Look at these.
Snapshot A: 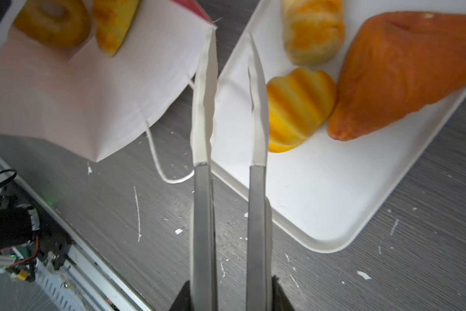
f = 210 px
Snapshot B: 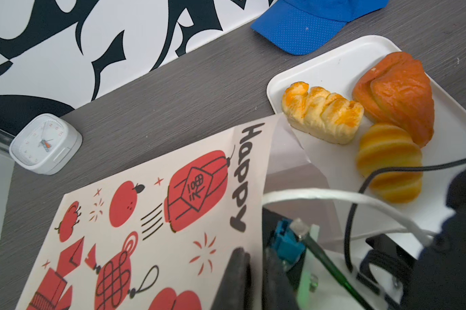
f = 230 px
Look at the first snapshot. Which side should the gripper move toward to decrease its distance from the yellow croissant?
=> Left
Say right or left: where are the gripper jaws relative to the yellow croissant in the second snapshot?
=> Left
